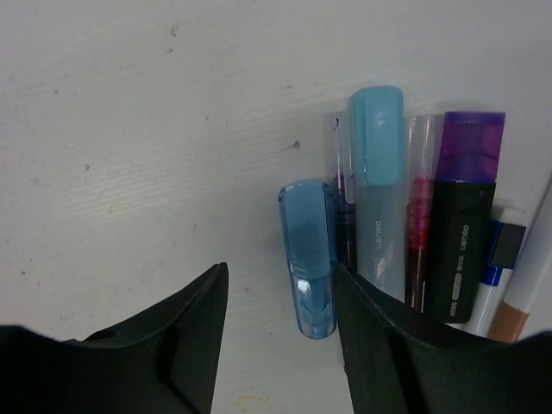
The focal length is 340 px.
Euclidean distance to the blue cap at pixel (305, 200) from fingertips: 3cm
